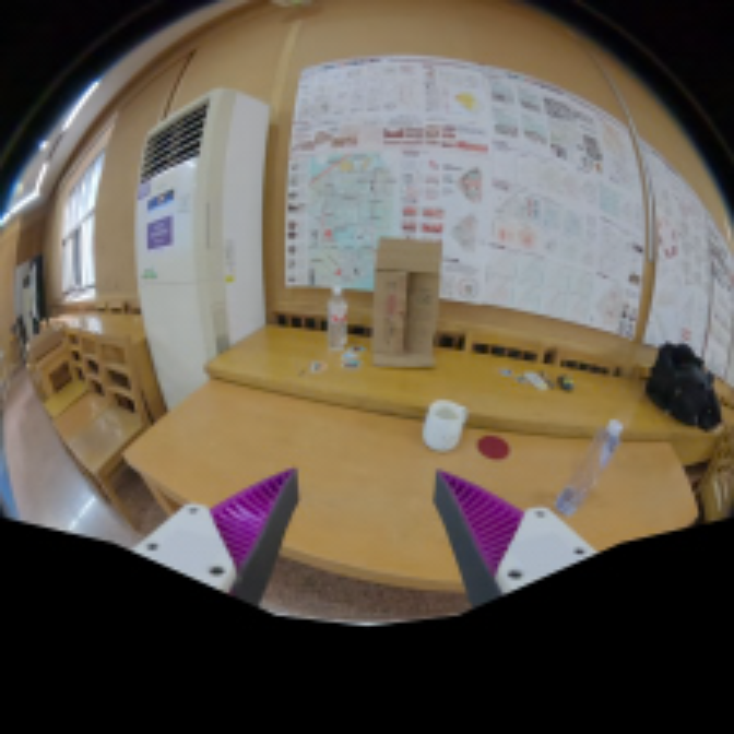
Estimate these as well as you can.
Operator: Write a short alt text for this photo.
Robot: A fisheye view of a two-jawed gripper facing a wooden table with a mug and bottles, with large printed posters on the wall behind.
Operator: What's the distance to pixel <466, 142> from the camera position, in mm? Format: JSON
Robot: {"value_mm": 792}
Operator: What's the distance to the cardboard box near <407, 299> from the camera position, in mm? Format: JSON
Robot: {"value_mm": 972}
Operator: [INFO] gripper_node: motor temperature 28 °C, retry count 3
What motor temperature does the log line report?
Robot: The log line reports a motor temperature of 28 °C.
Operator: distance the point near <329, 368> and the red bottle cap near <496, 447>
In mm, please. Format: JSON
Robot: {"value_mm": 552}
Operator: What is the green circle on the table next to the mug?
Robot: The flat circle next to the mug is dark red, not green.
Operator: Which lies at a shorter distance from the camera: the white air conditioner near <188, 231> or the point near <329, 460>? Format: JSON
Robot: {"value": "point near <329, 460>"}
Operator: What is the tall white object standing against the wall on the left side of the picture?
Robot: A standing air conditioner
